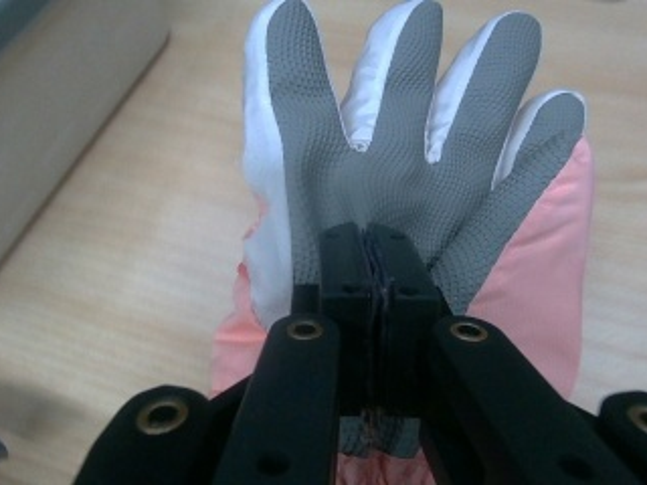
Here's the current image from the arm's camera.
please estimate depth for the surface at (25, 300)
Tell me briefly.
It's about 210 millimeters away.
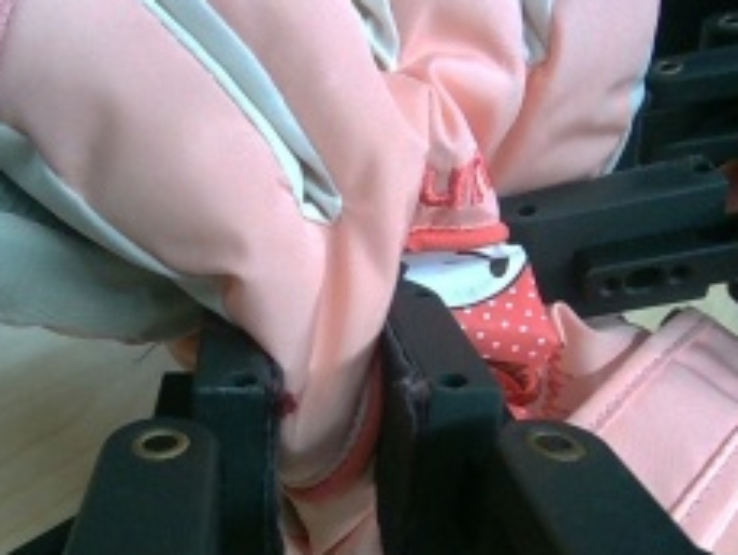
please estimate depth for the pink fabric near (214, 133)
Tell me briefly.
It's about 73 millimeters away.
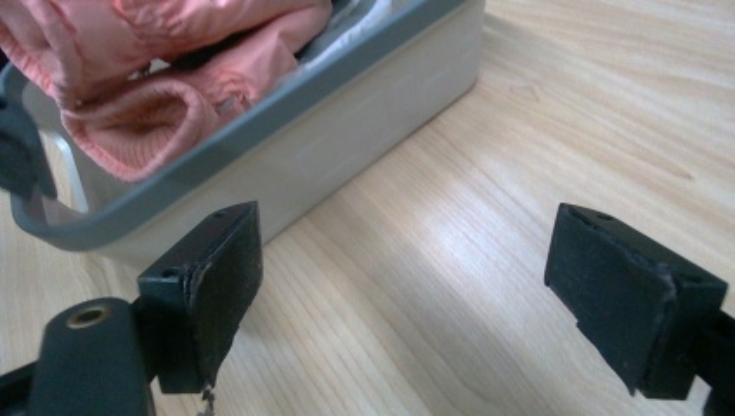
please estimate depth for the surface at (520, 338)
Tell me briefly.
It's about 170 millimeters away.
